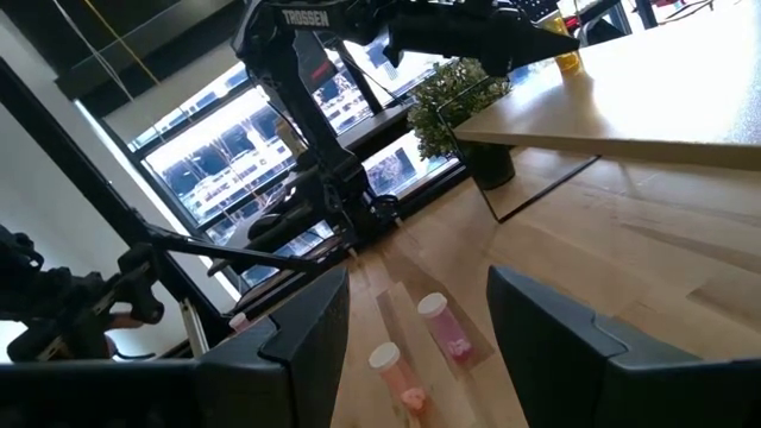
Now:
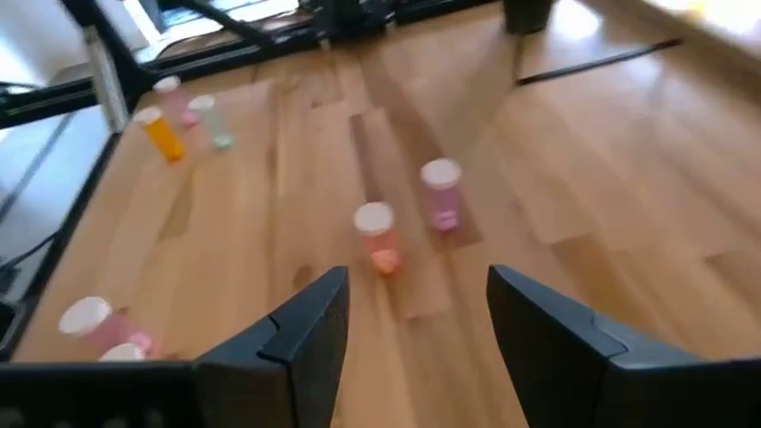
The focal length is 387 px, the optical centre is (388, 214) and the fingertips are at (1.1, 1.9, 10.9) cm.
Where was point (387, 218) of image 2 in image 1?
[394, 351]
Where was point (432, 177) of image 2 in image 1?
[425, 309]
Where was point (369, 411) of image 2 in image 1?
out of view
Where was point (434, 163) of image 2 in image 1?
[426, 298]
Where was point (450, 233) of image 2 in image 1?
[466, 356]
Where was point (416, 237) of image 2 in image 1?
[438, 369]
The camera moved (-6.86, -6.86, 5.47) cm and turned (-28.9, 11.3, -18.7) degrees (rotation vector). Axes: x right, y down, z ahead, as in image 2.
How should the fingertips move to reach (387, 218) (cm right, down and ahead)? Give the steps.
In image 1: (394, 351)
Lens distortion: small
Without the rotation = (394, 351) rotated by (28.9, -11.3, 18.7) degrees = (306, 136)
Shift in y = 136 − 218 = -82 px
Pixels from centre = 136 − 214 = -78 px
Depth = (focal length × move down − pixels from centre × move ahead) / shift = (387 × (-6.86) − (-78) × 5.47) / (-82) = (-2654.82 − (-426.66)) / (-82) = -2228.16 / (-82) = 27.2 cm
Right of the camera = (x − centre x) × depth / focal length = (387 − 388) × 27.2 / 387 = -0.1 cm
Down from the camera = (y − centre y) × depth / focal length = (218 − 214) × 27.2 / 387 = 0.3 cm
From the fingertips = (right, down, depth) − fingertips = (-0.1, 0.3, 27.2) − (1.1, 1.9, 10.9) = (-1.2, -1.6, 16.3) cm
Between the fingers? no
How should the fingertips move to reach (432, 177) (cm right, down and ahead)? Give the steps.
In image 1: (425, 309)
Lens distortion: small
Without the rotation = (425, 309) rotated by (28.9, -11.3, 18.7) degrees = (348, 107)
Shift in x = 348 − 432 = -84 px
Pixels from centre = 348 − 388 = -40 px
Depth = (focal length × move right − pixels from centre × move ahead) / shift = (387 × (-6.86) − (-40) × 5.47) / (-84) = (-2654.82 − (-218.8)) / (-84) = -2436.02 / (-84) = 29.0 cm
Right of the camera = (x − centre x) × depth / focal length = (432 − 388) × 29.0 / 387 = 3.3 cm
Down from the camera = (y − centre y) × depth / focal length = (177 − 214) × 29.0 / 387 = -2.8 cm
From the fingertips = (right, down, depth) − fingertips = (3.3, -2.8, 29.0) − (1.1, 1.9, 10.9) = (2.2, -4.7, 18.1) cm
Between the fingers? no
